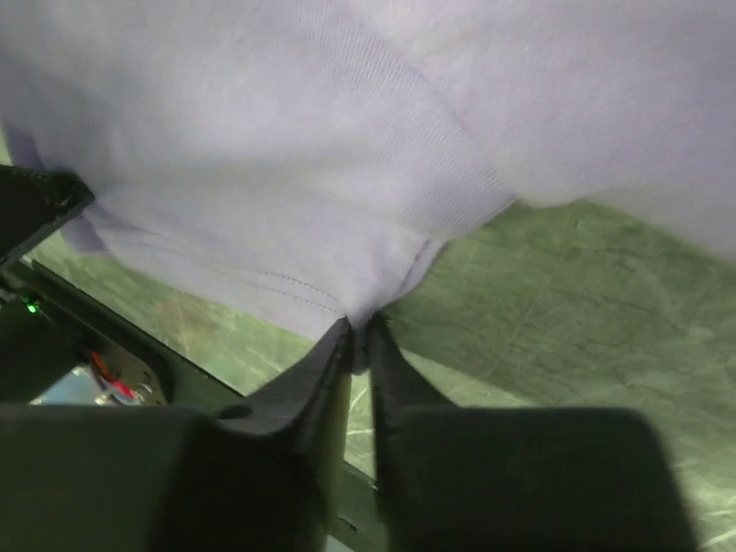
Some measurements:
point (x=101, y=60) rearward offset from point (x=428, y=139):
36 millimeters
deeper object, point (x=156, y=144) vs point (x=5, y=284):
point (x=5, y=284)
point (x=117, y=29) camera range:
121 millimeters
point (x=428, y=68) range from camera:
88 millimeters
point (x=653, y=100) z distance from camera:
71 millimeters
d(point (x=5, y=284), point (x=101, y=60)):
284 millimeters
